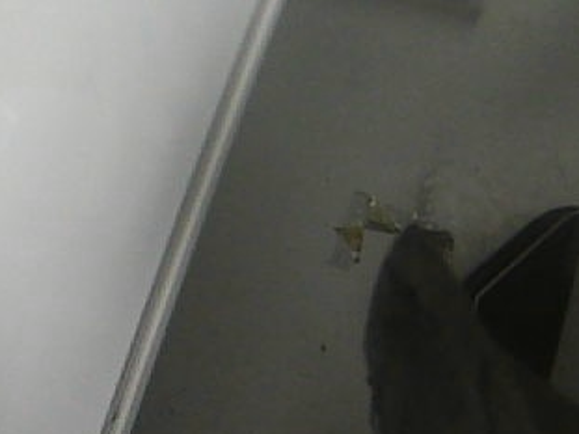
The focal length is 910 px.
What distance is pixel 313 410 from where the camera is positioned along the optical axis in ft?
3.637

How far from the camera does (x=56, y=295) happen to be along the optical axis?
38.0cm

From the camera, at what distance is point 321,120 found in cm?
118.5

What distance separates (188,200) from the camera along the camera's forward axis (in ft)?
1.415

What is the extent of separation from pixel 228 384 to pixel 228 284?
0.389 feet

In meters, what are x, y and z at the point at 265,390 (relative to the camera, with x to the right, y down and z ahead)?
(-0.030, 0.204, 1.111)

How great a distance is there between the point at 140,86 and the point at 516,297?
685 mm

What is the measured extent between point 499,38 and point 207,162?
861 millimetres

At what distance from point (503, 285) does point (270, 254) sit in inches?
10.95

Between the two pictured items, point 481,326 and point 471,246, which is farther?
point 471,246

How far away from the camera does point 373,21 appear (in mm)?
1214

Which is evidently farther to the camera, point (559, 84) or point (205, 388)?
point (559, 84)

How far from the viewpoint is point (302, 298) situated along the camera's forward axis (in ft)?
3.726

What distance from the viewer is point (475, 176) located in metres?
1.174

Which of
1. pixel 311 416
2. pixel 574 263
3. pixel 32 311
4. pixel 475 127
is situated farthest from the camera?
pixel 475 127

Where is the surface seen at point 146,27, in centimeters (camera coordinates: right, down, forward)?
(-6.3, -8.4, 39.6)

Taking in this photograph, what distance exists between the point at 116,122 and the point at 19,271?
3.04 inches

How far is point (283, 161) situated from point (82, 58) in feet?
2.632

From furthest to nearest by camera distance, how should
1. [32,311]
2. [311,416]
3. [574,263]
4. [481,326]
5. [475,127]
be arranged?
[475,127]
[311,416]
[574,263]
[32,311]
[481,326]

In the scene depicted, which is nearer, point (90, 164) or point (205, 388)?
point (90, 164)

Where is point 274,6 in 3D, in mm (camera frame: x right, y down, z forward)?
(-7, -106, 456)

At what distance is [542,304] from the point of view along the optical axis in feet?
3.168

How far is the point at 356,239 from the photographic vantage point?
1154 millimetres
